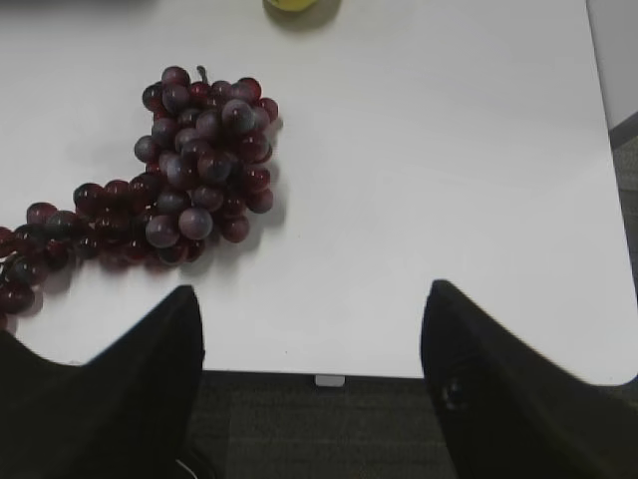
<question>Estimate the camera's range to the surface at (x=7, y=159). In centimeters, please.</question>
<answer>32.1 centimeters.</answer>
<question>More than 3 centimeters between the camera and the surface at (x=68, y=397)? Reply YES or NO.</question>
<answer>YES.</answer>
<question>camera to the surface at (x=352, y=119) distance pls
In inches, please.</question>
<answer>About 14.2 inches from the camera.</answer>
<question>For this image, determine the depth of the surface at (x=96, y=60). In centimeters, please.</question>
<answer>Roughly 35.0 centimeters from the viewpoint.</answer>
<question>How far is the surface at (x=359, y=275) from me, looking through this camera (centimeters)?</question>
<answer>Close to 32.5 centimeters.</answer>
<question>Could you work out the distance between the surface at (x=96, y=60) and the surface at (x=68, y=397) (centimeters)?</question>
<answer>roughly 33.4 centimeters</answer>
